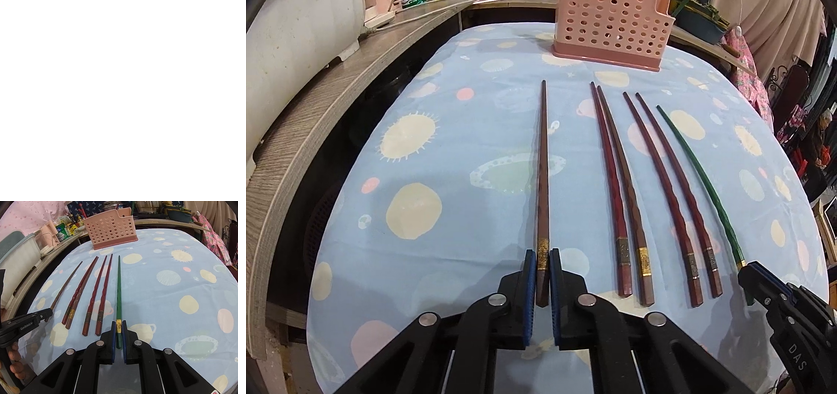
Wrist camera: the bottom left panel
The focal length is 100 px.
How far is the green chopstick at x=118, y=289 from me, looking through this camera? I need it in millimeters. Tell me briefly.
Around 175 millimeters.
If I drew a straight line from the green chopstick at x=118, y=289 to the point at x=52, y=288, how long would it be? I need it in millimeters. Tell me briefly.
roughly 232 millimeters
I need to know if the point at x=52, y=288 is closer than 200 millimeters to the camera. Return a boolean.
false
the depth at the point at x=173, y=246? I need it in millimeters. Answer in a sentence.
The camera is 241 millimeters from the point at x=173, y=246.
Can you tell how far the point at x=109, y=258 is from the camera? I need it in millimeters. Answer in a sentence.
It's roughly 270 millimeters from the lens.
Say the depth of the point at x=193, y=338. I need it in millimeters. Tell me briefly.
92 millimeters from the camera.
